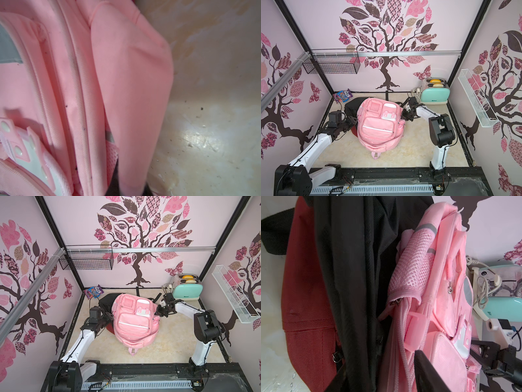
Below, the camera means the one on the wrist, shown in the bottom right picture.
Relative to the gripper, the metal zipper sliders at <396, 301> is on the right.
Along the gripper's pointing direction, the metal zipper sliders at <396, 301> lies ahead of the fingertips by 4 cm.
